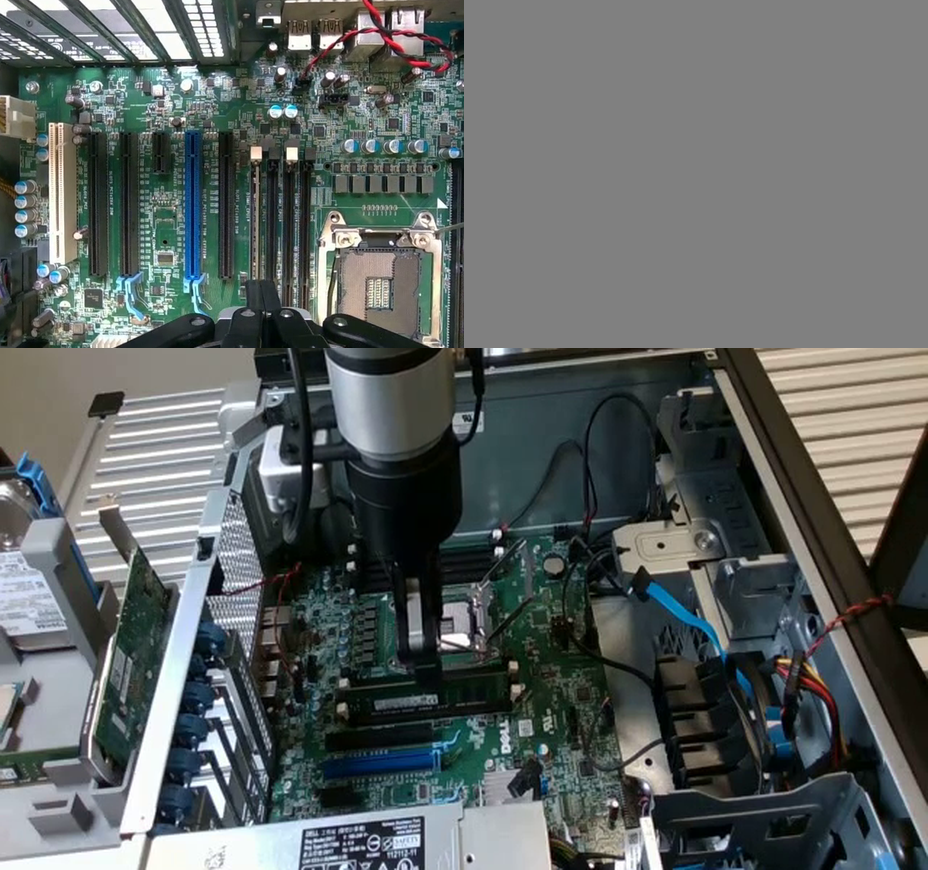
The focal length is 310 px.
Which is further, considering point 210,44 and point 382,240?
point 382,240

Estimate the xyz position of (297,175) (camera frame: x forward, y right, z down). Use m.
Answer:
(0.189, 0.041, 0.001)

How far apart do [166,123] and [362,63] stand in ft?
0.42

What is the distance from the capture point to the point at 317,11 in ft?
0.53

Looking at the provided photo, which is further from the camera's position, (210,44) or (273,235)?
(273,235)

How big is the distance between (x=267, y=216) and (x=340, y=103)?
81 millimetres

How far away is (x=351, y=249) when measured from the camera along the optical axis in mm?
187

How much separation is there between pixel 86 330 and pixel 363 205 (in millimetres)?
196

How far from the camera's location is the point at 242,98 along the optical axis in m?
0.19

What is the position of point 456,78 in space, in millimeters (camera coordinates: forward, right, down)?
(184, 139, -59)

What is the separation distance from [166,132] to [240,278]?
0.337 ft

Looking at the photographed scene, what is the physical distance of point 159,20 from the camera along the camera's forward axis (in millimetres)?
140

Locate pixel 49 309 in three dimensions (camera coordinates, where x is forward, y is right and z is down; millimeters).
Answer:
(198, -119, 89)

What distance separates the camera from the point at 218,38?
0.509 ft

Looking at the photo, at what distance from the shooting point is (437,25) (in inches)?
6.81

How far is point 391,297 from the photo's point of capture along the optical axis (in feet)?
0.61

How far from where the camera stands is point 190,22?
0.14m

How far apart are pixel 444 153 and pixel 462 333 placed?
11.2cm

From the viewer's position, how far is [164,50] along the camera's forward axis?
0.569ft

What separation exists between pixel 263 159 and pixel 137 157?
0.08 m
